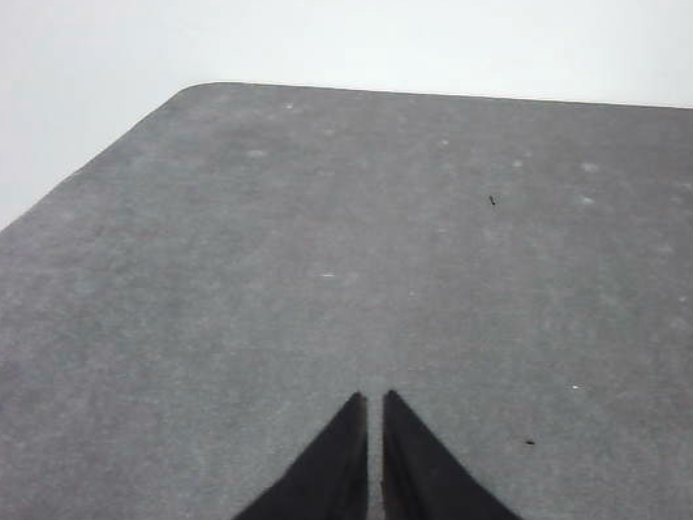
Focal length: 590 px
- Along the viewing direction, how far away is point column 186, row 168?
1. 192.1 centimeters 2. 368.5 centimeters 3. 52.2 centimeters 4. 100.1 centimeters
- 3
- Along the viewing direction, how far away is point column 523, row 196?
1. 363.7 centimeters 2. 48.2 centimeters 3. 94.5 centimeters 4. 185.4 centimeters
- 2
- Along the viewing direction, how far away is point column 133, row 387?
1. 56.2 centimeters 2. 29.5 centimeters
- 2
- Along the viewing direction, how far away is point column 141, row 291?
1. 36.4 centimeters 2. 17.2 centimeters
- 1
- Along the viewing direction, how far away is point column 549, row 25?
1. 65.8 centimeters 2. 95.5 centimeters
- 1
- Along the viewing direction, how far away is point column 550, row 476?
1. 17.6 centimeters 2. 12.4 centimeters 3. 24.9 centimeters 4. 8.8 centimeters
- 3
